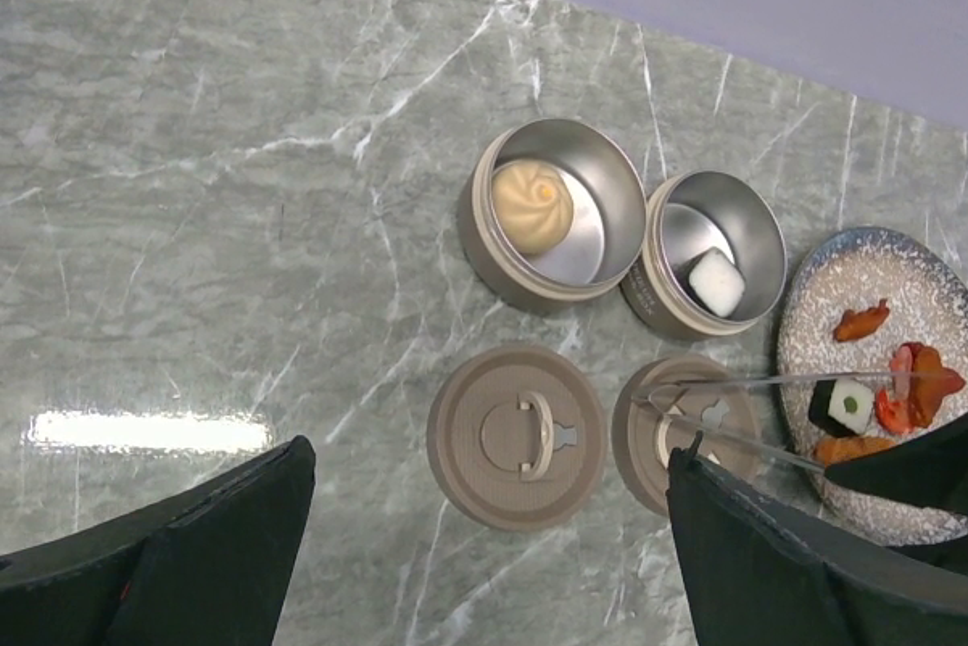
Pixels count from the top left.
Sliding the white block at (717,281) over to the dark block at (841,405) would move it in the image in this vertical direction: down.
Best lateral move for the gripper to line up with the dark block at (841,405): right.
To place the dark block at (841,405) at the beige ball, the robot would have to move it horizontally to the left in the image.
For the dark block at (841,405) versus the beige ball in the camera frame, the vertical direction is down.
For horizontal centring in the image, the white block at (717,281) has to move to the left.
